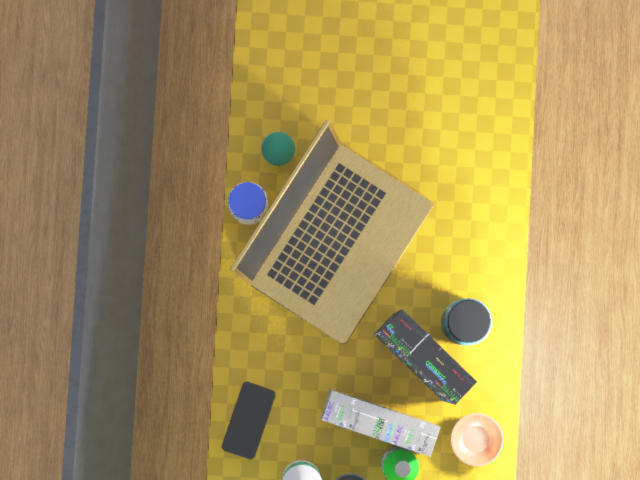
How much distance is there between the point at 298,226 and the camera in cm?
338.8

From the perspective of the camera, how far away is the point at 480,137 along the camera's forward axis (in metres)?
3.42

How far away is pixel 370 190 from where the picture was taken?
11.135 ft

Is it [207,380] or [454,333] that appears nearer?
[454,333]

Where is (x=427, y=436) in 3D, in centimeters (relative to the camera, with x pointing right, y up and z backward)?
(20.1, -36.7, -321.6)

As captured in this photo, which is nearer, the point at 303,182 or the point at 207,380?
the point at 303,182

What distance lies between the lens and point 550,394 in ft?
14.14

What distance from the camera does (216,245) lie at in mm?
4324

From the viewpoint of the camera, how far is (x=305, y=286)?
133.04 inches

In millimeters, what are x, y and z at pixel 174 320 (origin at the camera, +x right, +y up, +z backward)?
(-364, -201, -4309)

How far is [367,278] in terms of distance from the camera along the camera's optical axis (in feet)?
11.10

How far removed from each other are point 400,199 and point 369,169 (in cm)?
8.5

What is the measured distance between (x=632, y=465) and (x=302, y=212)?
1.37m

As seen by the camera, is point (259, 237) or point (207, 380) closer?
point (259, 237)

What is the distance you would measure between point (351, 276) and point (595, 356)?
1.15 metres

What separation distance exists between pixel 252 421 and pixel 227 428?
51mm

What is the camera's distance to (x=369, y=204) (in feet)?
11.13
